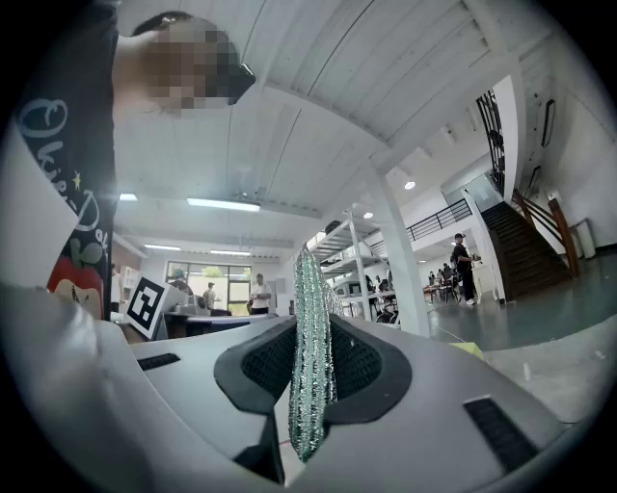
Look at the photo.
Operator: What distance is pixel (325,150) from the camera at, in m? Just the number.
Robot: 1.77
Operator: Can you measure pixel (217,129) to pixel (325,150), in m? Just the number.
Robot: 1.39
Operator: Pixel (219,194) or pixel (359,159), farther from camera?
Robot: pixel (219,194)
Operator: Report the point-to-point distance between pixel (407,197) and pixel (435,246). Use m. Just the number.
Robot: 2.47
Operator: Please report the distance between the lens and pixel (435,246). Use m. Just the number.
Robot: 5.11
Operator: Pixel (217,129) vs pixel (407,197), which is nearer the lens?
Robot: pixel (217,129)
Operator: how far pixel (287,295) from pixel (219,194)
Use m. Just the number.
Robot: 4.57
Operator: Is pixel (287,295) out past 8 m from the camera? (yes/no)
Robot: No
